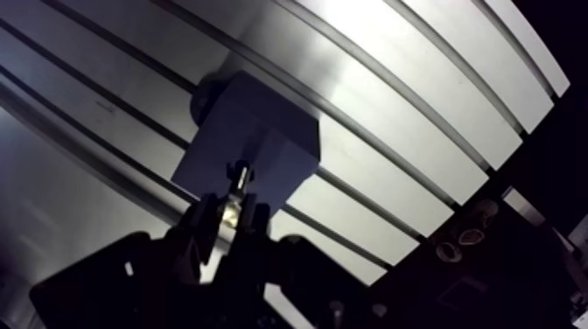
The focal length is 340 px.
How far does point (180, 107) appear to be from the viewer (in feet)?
0.89

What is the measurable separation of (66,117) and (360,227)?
0.32 m

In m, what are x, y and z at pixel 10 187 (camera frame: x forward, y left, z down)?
(0.314, 0.356, 0.018)

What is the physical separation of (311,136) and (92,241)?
0.962ft

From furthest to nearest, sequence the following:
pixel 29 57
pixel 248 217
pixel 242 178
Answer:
pixel 29 57, pixel 242 178, pixel 248 217

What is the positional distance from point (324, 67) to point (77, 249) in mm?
360

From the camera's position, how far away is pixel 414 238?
328mm

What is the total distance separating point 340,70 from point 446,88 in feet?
0.29

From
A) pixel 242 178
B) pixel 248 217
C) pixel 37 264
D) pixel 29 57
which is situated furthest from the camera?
pixel 37 264

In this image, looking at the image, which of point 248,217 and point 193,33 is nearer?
point 248,217

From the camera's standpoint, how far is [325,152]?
283mm

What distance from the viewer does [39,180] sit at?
30.5 centimetres

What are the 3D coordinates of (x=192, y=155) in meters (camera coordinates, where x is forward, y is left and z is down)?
(0.211, 0.064, -0.012)

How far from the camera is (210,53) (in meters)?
0.24

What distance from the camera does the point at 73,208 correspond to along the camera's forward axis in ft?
1.05

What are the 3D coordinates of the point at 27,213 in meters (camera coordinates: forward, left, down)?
(0.332, 0.340, 0.052)

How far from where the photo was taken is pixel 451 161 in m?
0.28

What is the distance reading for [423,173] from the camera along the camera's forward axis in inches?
11.70

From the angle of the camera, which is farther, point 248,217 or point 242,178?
point 242,178

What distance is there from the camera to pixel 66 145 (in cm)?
29.5

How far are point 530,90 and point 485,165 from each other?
8.8cm

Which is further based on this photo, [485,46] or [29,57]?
[29,57]

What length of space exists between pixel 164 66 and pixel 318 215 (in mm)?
195
